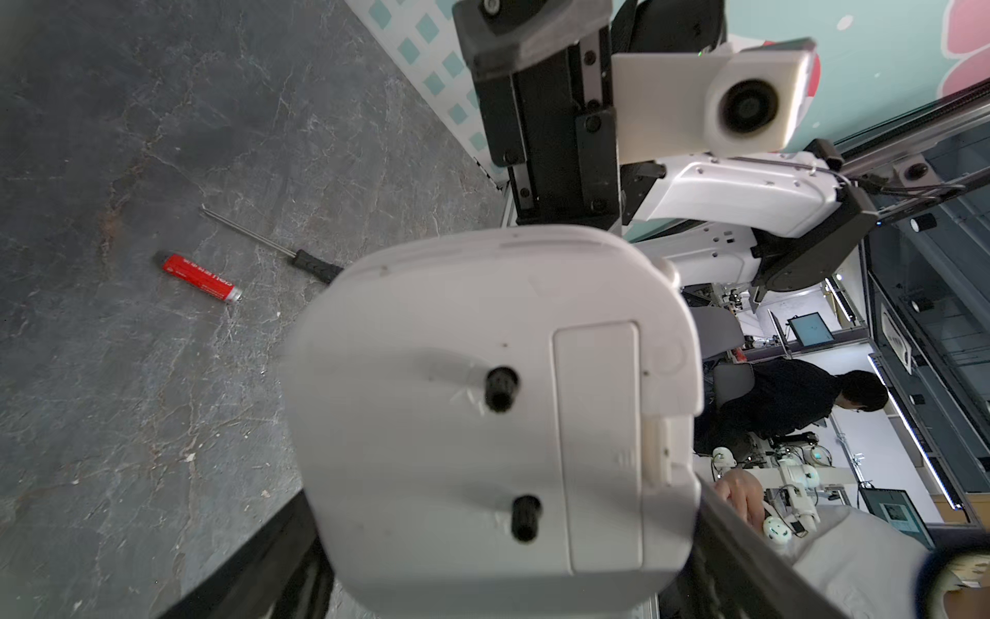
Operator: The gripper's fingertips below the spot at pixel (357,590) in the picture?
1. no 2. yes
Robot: 1. no
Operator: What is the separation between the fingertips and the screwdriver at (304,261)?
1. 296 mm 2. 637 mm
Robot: 1. 296 mm
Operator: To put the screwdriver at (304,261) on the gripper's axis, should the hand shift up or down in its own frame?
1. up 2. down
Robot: 2. down
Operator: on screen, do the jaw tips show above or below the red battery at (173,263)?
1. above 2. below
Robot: 2. below
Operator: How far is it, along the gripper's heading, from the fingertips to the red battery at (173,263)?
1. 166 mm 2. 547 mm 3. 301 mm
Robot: 1. 166 mm
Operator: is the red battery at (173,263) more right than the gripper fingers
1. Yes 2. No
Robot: 2. No
